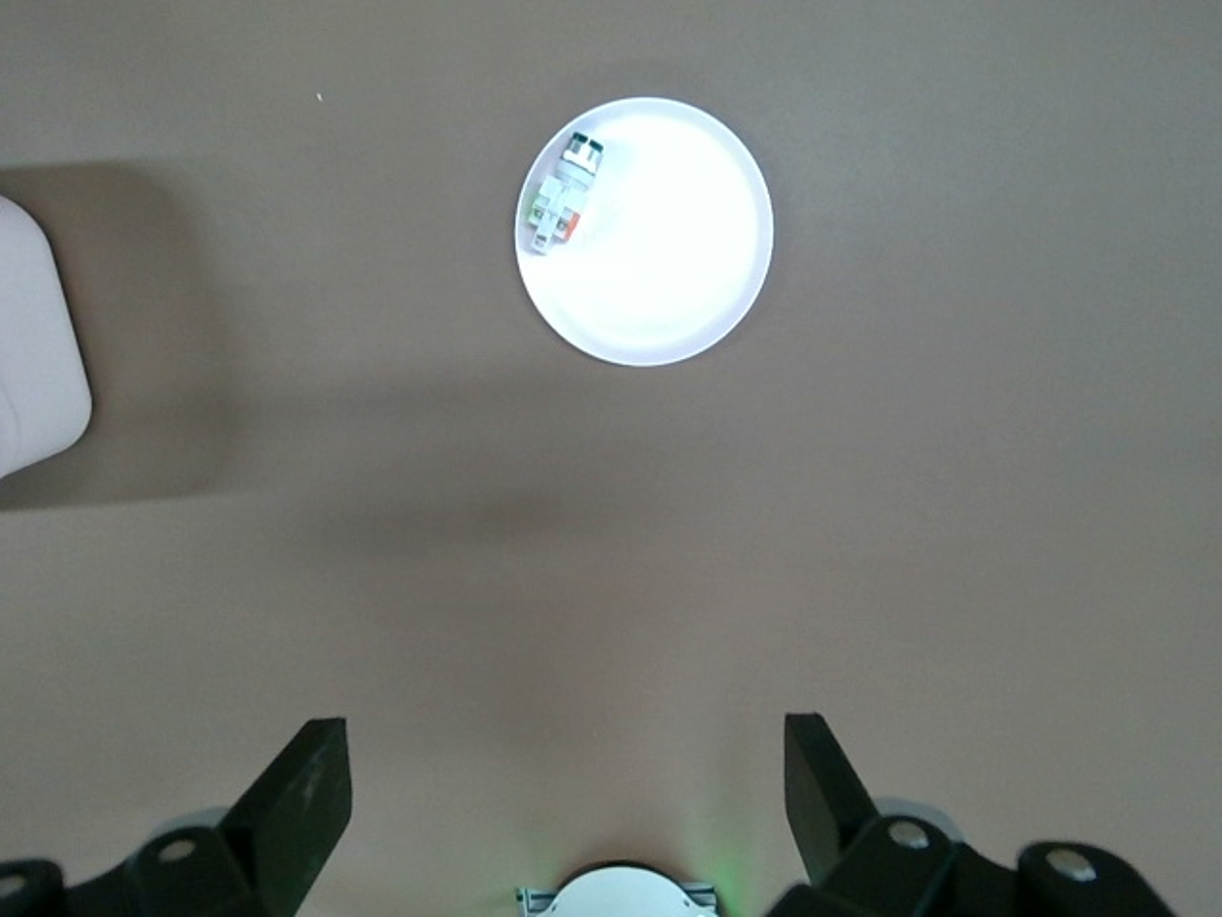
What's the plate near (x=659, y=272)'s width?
7.2 in
